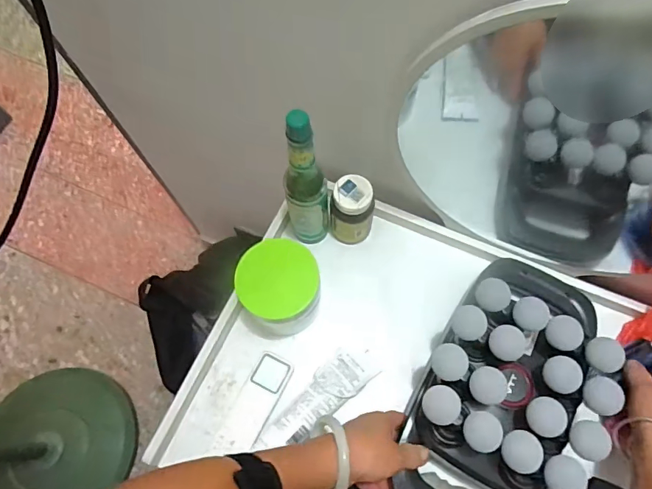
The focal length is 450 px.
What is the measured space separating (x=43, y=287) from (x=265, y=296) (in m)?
1.25

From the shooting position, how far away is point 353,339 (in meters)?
0.57

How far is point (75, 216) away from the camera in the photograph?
61.50 inches

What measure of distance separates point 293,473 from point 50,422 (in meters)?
1.11

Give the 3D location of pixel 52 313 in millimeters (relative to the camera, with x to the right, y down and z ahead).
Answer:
(-817, 208, 1423)

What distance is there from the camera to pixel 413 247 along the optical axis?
586mm

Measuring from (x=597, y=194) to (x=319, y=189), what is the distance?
1.153 feet

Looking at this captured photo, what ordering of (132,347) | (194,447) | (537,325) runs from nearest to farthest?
(537,325) < (194,447) < (132,347)

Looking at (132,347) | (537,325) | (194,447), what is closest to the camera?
(537,325)

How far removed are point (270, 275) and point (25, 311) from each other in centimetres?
126.7

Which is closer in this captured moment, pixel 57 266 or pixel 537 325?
pixel 537 325

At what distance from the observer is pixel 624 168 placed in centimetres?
50.9

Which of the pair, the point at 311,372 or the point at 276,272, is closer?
the point at 276,272

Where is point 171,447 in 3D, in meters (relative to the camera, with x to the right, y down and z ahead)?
(-0.175, 0.231, 0.528)

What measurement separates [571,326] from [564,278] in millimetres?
148

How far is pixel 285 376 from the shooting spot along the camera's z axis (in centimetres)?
55.1

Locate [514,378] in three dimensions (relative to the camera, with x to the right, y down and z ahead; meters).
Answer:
(0.201, 0.143, 0.464)

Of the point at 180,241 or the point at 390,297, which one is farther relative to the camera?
the point at 180,241

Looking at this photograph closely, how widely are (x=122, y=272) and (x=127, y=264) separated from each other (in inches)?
1.19

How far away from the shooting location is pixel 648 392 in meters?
0.44

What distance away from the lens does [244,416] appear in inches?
20.95

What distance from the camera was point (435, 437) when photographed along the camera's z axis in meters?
0.45

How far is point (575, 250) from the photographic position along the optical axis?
549 mm
